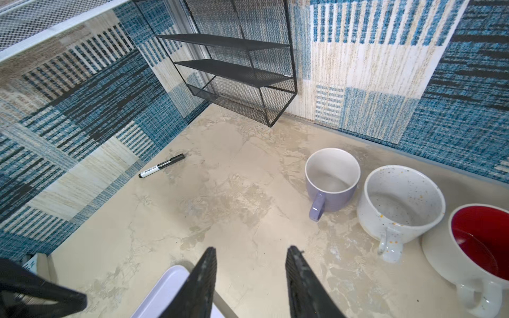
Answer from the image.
Suppose the red-lined mug near (451, 245) stays put and the shiny light blue mug near (333, 168) gets nudged toward it. Seen from the camera, does the shiny light blue mug near (333, 168) slide right or left?

right

If the red-lined mug near (451, 245) should be pushed toward the shiny light blue mug near (333, 168), do the fingers go on its right or left side in the camera image?

right

Compared with the red-lined mug near (451, 245), does the shiny light blue mug near (333, 168) need the focus ring turned more toward minimum focus?

no

If this photo were flipped horizontally, which side would the speckled mug near (402, 201) be on, left or right?

left

